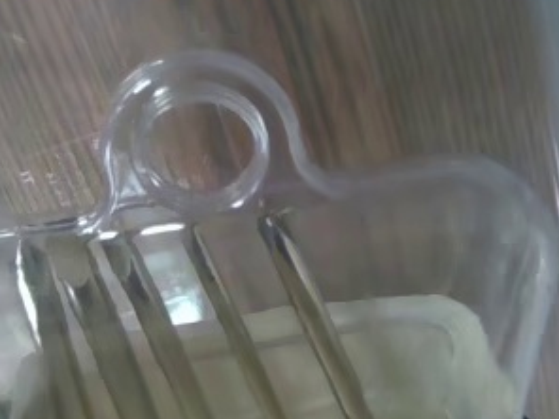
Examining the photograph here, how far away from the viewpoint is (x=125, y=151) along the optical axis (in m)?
0.13

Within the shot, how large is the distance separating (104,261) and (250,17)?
2.43 inches

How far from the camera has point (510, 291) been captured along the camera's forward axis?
147 millimetres

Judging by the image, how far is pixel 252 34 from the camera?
0.393ft

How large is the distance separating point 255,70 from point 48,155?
47 mm

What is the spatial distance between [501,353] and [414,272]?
0.03m

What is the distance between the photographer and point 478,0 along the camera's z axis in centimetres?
12.1

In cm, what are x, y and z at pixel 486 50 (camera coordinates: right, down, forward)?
(4.1, -3.2, 12.5)

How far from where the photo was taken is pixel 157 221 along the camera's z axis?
133mm

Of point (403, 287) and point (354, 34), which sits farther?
point (403, 287)

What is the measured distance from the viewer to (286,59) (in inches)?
4.81

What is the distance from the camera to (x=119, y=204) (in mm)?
131

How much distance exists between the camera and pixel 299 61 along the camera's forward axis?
123 mm

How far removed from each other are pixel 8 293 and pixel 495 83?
0.12 m

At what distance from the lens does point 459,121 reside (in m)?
0.13

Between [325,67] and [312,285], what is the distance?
0.05 metres

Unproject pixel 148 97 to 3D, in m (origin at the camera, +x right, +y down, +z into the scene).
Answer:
(-0.027, -0.023, 0.123)

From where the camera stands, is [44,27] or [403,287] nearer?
[44,27]

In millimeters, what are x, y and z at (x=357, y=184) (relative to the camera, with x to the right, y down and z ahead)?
(17, -6, 134)

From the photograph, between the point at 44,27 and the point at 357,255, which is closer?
the point at 44,27
